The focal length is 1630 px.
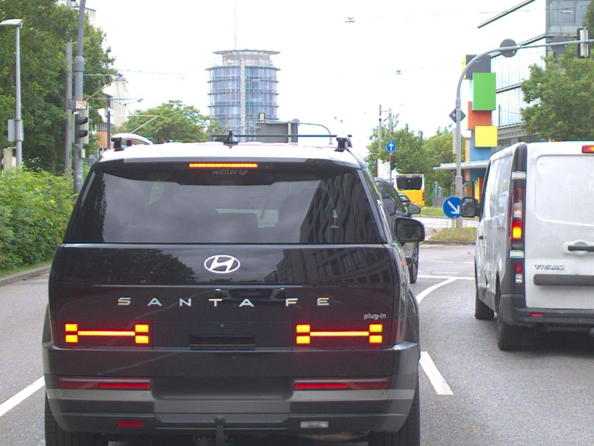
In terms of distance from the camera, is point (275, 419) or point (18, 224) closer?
point (275, 419)

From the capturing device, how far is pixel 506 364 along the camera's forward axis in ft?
46.6

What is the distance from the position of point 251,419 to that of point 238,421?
0.15 metres

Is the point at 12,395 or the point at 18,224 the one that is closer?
the point at 12,395

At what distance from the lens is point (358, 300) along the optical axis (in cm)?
745

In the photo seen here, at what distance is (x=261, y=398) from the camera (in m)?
7.41

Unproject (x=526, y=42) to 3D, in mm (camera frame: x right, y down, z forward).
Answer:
(7337, -5754, 52030)

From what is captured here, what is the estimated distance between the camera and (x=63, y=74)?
67694 millimetres

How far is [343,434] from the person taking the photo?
732 cm

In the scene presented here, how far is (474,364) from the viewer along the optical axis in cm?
1398

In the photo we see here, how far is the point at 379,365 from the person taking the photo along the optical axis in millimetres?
7384

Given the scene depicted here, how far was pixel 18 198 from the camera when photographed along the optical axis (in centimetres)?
2666

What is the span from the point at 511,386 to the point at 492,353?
247 centimetres

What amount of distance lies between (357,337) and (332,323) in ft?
0.43

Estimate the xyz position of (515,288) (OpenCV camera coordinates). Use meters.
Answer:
(1.97, 0.59, 14.62)

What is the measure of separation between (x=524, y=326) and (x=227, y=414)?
7.27 metres

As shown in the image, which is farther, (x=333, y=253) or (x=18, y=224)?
(x=18, y=224)

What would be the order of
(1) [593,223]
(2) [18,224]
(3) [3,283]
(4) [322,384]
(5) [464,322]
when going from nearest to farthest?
(4) [322,384]
(1) [593,223]
(5) [464,322]
(3) [3,283]
(2) [18,224]

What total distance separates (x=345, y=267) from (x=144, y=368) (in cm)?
101

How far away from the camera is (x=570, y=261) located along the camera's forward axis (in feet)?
46.8

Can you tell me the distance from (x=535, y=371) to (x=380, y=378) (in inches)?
268

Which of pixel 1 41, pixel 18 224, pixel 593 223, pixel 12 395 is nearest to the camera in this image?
pixel 12 395

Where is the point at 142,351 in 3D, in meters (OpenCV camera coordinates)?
(-0.69, 0.57, 7.35)
